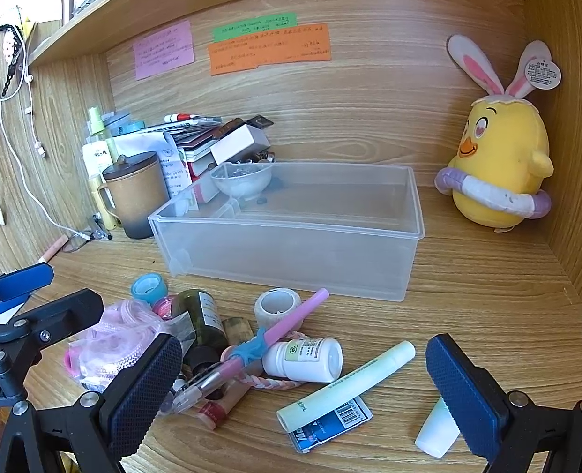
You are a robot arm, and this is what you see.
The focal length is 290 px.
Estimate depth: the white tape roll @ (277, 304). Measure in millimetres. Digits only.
235
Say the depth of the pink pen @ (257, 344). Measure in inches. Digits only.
7.1
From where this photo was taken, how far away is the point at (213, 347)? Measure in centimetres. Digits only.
18.7
